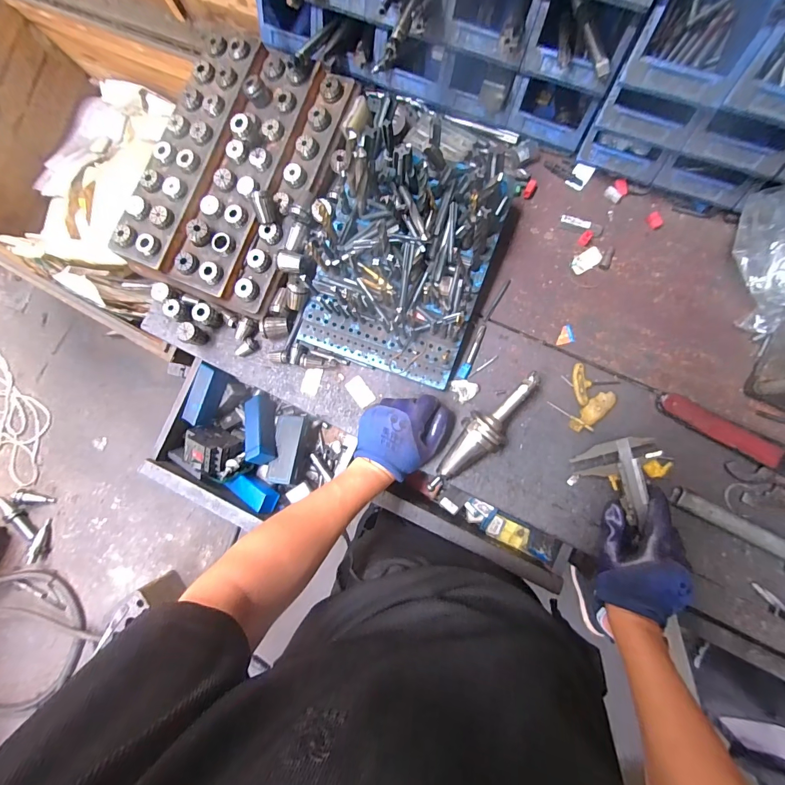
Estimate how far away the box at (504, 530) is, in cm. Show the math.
Opposite edges: (488, 524), (528, 544)
Actual span across the view ≈ 7.5 cm
Apparent span = √((528 - 488)² + (544 - 524)²) = 45 px
Focal length ≈ 380 px
Distance = focal length · actual span / apparent span = 380 · 7.5 / 45 = 63.3 cm
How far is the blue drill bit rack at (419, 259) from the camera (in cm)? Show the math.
Opposite edges: (440, 118), (359, 365)
Actual span across the view ≈ 34.1 cm
Apparent span = √((440 - 359)² + (365 - 118)²) = 260 px
Distance = focal length · actual span / apparent span = 380 · 34.1 / 260 = 49.8 cm
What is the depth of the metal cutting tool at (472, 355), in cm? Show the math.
Opposite edges: (485, 324), (459, 379)
Actual span across the view ≈ 8.9 cm
Apparent span = √((485 - 459)² + (379 - 324)²) = 61 px
Distance = focal length · actual span / apparent span = 380 · 8.9 / 61 = 55.4 cm
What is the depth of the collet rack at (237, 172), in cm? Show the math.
Opposite edges: (288, 56), (183, 291)
Actual span across the view ≈ 38.3 cm
Apparent span = √((288 - 183)² + (291 - 56)²) = 257 px
Distance = focal length · actual span / apparent span = 380 · 38.3 / 257 = 56.6 cm
